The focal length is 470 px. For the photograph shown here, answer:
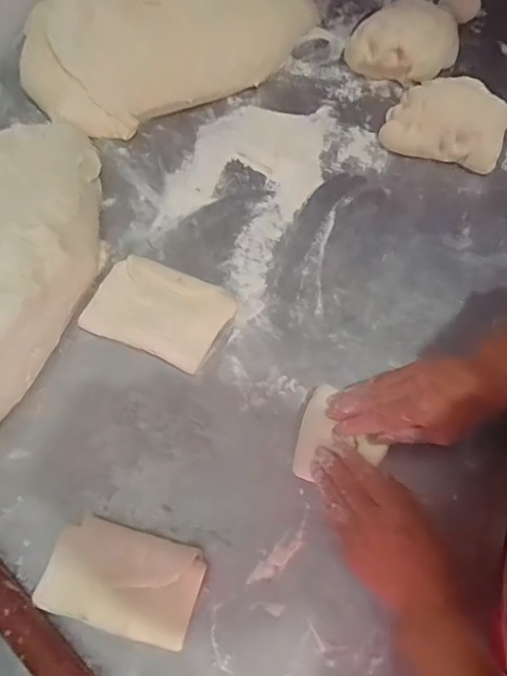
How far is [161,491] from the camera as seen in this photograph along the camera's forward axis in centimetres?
47.7

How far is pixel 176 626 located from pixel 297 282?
358 millimetres

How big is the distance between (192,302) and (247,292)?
63 mm

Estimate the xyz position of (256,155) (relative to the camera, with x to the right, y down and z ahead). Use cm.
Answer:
(0.4, -23.1, 59.9)

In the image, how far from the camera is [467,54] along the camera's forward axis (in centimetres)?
65.0

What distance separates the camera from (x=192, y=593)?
0.429m

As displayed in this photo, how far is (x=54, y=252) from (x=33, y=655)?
1.191 ft

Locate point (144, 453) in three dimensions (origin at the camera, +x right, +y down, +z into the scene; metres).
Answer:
(-0.109, 0.116, 0.489)

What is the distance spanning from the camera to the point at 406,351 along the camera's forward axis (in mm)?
514

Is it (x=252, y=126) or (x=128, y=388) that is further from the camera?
(x=252, y=126)

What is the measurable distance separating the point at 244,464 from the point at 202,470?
0.043m

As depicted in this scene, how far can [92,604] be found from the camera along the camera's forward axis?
426mm

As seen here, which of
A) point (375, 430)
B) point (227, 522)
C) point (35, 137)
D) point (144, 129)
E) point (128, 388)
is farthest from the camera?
point (144, 129)

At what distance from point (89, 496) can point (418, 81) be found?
2.154 ft

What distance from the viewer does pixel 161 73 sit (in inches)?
24.31

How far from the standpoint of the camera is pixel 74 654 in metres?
0.422

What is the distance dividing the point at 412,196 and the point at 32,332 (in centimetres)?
46.1

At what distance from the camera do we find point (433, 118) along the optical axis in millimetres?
563

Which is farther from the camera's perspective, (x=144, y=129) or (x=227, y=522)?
(x=144, y=129)

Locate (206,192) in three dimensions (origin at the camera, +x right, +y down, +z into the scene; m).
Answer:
(-0.057, -0.181, 0.591)

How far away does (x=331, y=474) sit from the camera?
426 mm

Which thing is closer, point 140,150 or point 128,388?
point 128,388

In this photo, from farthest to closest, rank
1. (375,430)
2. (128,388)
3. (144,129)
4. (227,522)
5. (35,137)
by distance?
(144,129) > (35,137) > (128,388) > (227,522) > (375,430)
